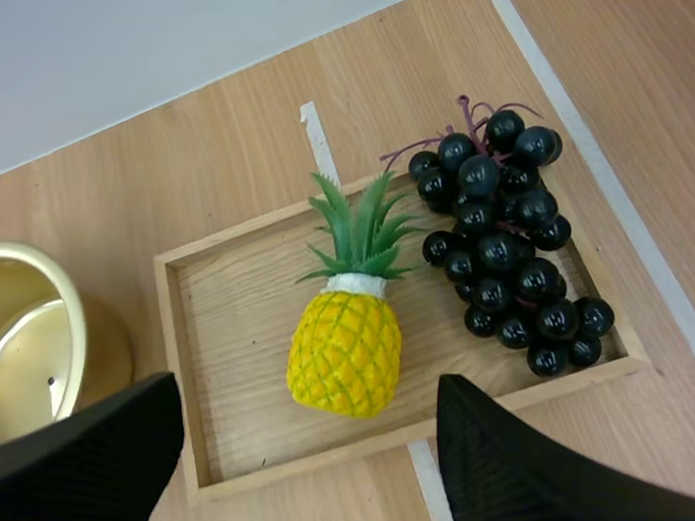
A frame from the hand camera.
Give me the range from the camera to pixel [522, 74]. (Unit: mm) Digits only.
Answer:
320
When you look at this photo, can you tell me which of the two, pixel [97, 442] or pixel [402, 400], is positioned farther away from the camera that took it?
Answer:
pixel [402, 400]
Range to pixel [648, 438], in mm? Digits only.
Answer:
235
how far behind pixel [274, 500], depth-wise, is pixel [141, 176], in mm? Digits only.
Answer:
102
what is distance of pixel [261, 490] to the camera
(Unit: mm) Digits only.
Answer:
275
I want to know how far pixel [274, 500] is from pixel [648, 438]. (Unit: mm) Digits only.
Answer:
212
